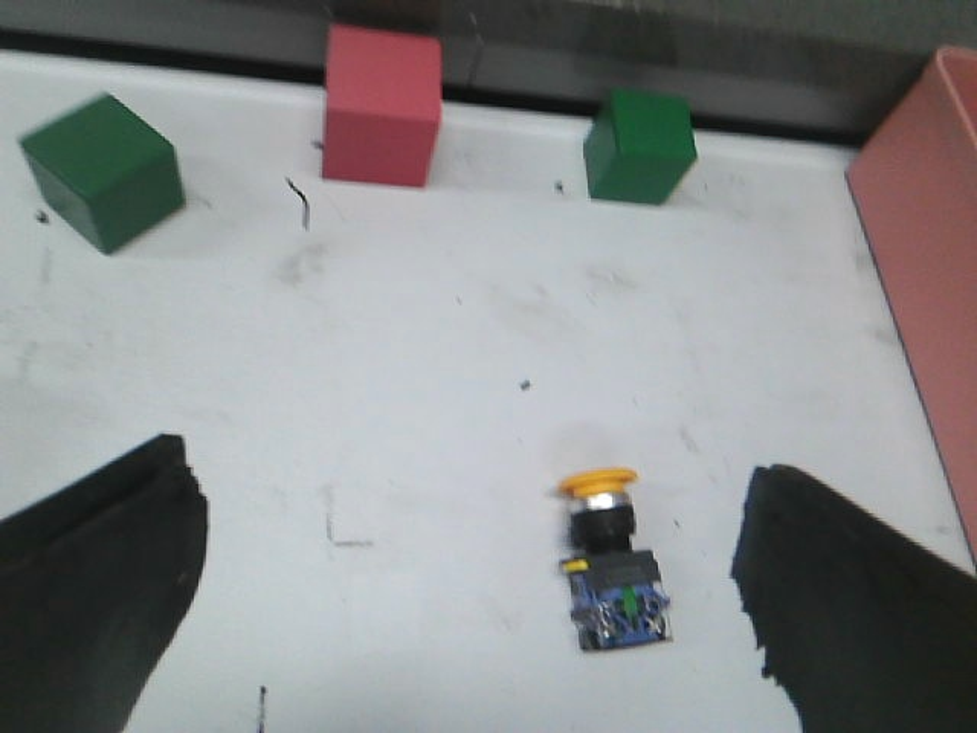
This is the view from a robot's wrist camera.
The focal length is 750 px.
the larger pink cube at x=382, y=72 grip opening	0.056 metres
